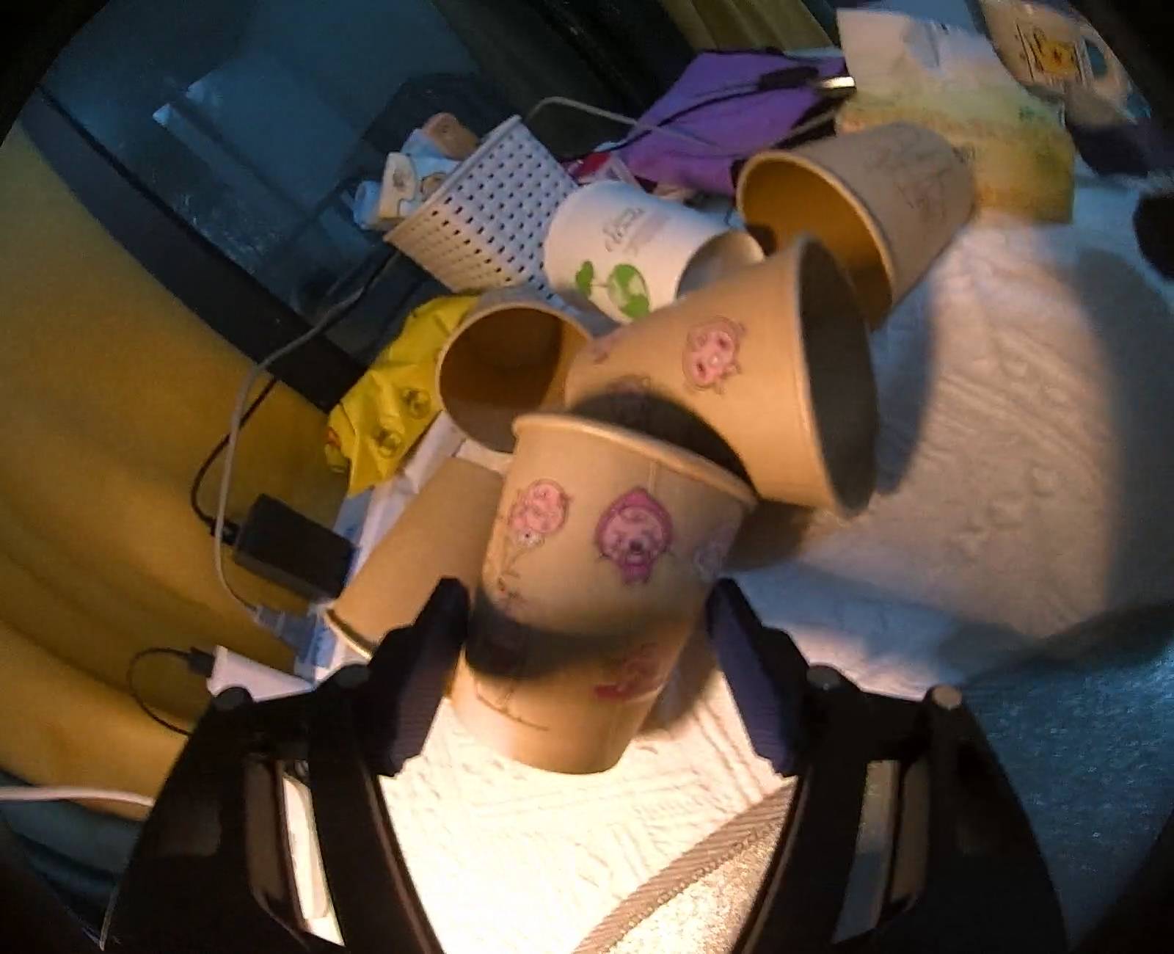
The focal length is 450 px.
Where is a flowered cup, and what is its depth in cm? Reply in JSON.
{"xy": [613, 534], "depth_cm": 9.3}
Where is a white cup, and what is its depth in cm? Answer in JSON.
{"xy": [625, 249], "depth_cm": 15.6}
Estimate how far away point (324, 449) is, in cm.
26.3
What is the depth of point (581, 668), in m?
0.09
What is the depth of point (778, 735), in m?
0.07
